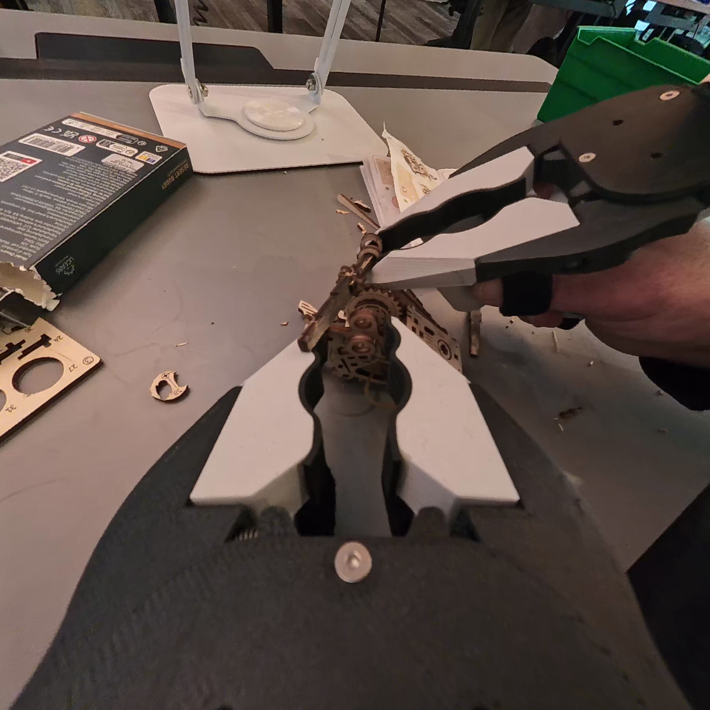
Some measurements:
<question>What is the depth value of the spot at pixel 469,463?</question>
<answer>about 69 mm</answer>
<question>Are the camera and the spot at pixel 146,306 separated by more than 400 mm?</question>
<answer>nope</answer>
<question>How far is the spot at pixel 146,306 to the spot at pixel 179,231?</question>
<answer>about 74 mm</answer>
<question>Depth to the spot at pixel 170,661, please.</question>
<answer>about 40 mm</answer>
